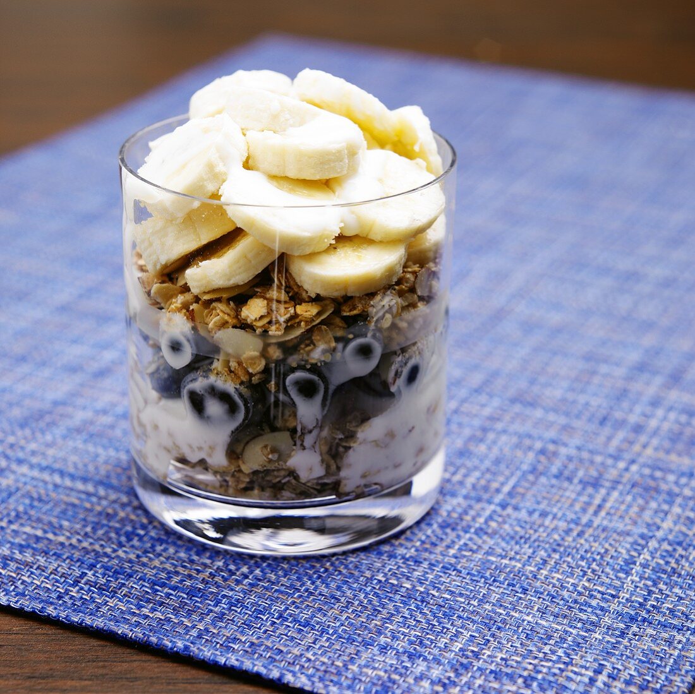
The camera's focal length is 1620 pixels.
Can you tell how far the glass base at [291, 518] is from the camera?

15.2 inches

What is the direct line distance between the clear glass tumbler at [283, 377] and point [26, 510]?

3.3 inches

What's the depth of the blueberry at [215, 401] in this frame?

14.7 inches

In three-dimensional space, how far apart are the banana slice at [294, 136] and the blueberry at [215, 401]?

2.5 inches

